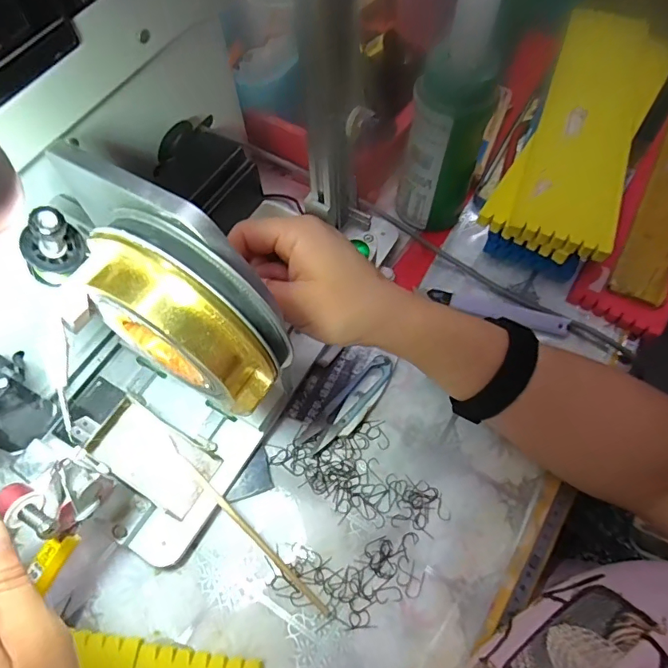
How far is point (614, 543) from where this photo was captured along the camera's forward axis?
440 mm

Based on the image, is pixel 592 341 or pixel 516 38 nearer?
pixel 592 341

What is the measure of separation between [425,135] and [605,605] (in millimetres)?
347

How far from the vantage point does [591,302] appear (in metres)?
0.417

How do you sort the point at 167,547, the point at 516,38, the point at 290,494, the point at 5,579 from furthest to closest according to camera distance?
the point at 516,38 → the point at 290,494 → the point at 167,547 → the point at 5,579

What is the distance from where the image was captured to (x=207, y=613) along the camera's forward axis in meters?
0.311

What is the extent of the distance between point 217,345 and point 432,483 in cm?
21.4

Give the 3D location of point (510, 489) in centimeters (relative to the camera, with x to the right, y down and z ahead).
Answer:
(13.4, 11.9, 35.2)

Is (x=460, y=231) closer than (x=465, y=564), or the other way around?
(x=465, y=564)

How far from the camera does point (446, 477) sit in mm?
355

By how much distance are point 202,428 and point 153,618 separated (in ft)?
0.437

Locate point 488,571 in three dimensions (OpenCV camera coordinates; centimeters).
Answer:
(11.0, 17.0, 32.4)

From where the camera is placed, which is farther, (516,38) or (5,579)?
(516,38)

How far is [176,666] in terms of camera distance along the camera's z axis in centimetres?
28.4

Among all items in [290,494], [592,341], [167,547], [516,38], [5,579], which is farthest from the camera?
[516,38]

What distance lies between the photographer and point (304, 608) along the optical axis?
0.312 meters

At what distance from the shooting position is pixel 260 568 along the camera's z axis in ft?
1.063

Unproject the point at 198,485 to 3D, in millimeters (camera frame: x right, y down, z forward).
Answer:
(-98, 111, 333)

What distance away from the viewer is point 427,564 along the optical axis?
327mm

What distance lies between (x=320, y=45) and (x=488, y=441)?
0.303 m

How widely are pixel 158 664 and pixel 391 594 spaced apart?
0.158 meters

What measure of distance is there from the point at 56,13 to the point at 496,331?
289 mm

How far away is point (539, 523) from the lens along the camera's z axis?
0.338m
